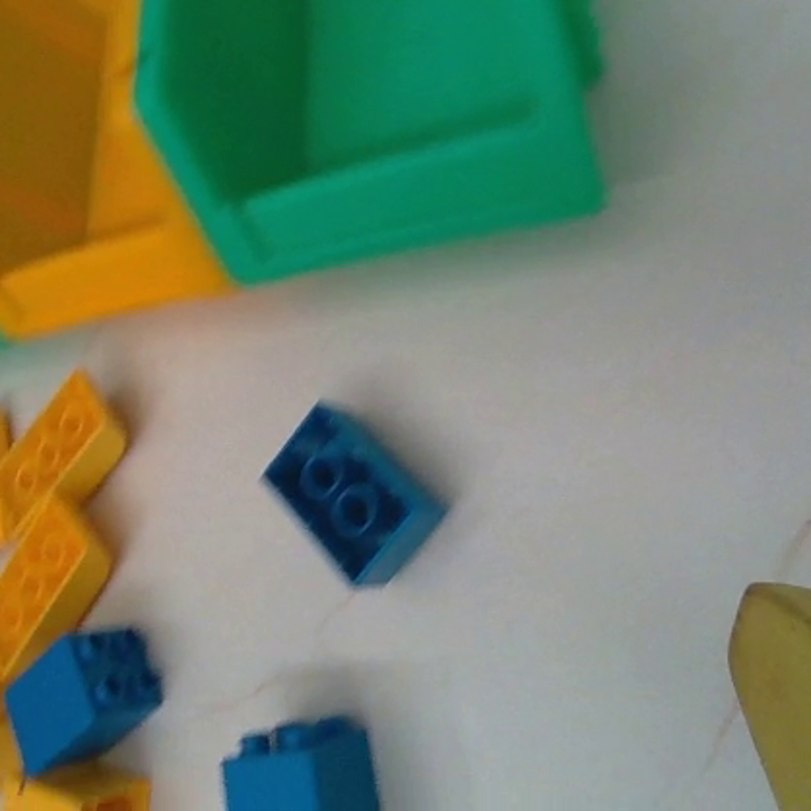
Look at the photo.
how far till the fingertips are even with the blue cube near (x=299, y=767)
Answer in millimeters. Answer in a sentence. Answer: Counting only the direction the gripper points, the blue cube near (x=299, y=767) is ahead of the jaw tips by 61 millimeters.
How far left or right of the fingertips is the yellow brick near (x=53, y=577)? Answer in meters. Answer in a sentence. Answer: To line the gripper up with the yellow brick near (x=53, y=577), it needs to move 0.114 meters left.
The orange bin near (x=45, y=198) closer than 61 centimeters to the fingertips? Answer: Yep.
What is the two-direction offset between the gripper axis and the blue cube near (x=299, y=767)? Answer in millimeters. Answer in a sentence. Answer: Aligning the claw with the blue cube near (x=299, y=767) in the gripper's own frame takes 14 millimeters left and 120 millimeters down.
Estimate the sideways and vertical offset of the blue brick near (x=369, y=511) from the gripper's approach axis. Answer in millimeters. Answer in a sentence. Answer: To center the blue brick near (x=369, y=511) on the tool axis, the gripper moves 5 millimeters right and 72 millimeters down.
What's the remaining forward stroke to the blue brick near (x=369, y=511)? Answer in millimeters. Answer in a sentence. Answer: Moving straight along its axis, the tool tip reaches the level of the blue brick near (x=369, y=511) after 110 millimeters.
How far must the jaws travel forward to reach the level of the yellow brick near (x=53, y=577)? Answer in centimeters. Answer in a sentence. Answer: The approach depth from the fingertips to the yellow brick near (x=53, y=577) is about 14.8 centimeters.
